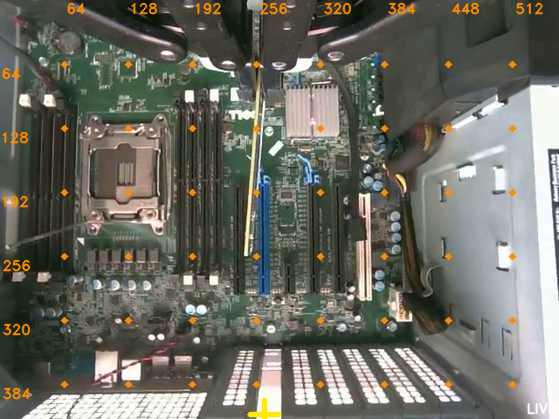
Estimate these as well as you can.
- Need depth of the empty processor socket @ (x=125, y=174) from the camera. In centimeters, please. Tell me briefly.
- About 28.9 centimeters.
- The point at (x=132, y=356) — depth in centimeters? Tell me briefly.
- 26.1 centimeters from the camera.
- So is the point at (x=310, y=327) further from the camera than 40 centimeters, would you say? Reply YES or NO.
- NO
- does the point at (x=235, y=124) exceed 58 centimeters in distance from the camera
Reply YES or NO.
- NO
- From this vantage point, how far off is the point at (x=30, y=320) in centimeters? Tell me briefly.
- Estimated at 28.4 centimeters.
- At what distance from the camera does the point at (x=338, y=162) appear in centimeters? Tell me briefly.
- About 29.2 centimeters from the camera.
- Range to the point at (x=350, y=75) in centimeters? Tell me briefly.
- About 29.7 centimeters.
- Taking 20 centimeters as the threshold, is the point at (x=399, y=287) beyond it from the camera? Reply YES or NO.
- YES
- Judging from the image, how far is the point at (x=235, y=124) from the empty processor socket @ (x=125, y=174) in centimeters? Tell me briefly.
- 10.2 centimeters
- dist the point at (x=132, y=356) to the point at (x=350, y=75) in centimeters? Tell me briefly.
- Close to 29.0 centimeters.
